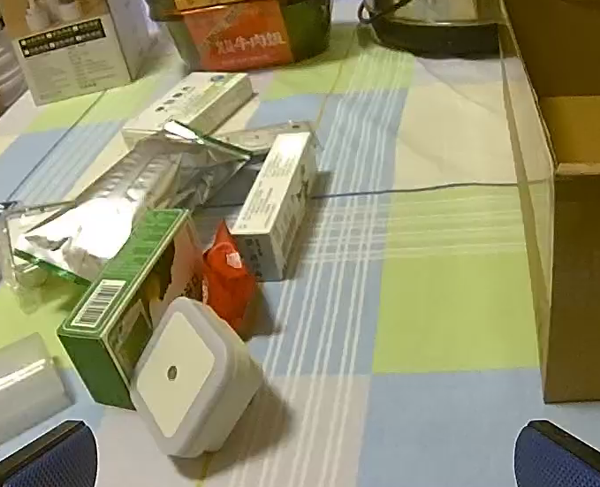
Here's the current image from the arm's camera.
The image puts the silver foil pouch seen at [117, 209] at a depth of 41.6 centimetres.
The image puts the white square night light seen at [193, 376] at a depth of 29.6 centimetres.
The image puts the red packet seen at [229, 275] at a depth of 36.3 centimetres.
The image puts pixel [254, 254] at a depth of 40.3 centimetres.
The image puts the green carton seen at [125, 315] at a depth of 33.4 centimetres.
The image puts pixel [147, 406] at a depth of 31.6 centimetres.
The z-distance from the camera to pixel [79, 56] is 72.1 centimetres.
